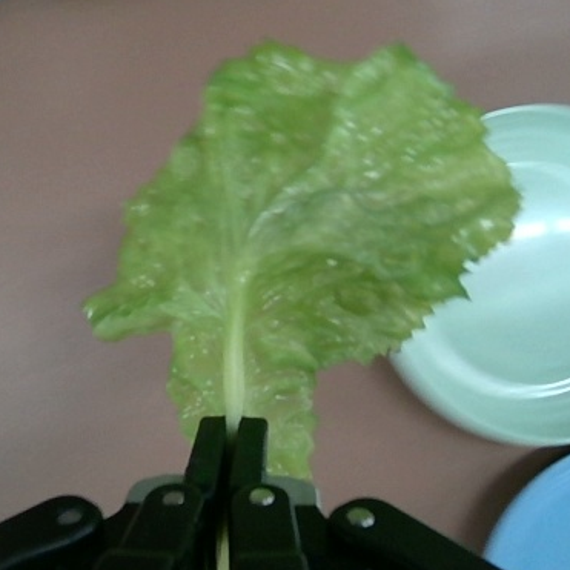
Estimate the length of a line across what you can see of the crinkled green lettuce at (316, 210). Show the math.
True span ≈ 12.3 cm
Edge pixels: (169, 381), (434, 74)
Apparent span = √((434 − 169)² + (381 − 74)²) = 406 px
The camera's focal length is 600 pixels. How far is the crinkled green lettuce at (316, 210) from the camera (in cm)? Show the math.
Distance from the camera = focal length × true span / apparent span = 600 × 12.3 / 406 = 18.2 cm
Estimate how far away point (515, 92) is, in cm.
38.0
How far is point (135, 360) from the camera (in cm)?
36.8
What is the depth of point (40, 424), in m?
0.365
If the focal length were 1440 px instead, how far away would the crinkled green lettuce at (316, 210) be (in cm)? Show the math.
Distance from the camera = focal length × true span / apparent span = 1440 × 12.3 / 406 = 43.6 cm
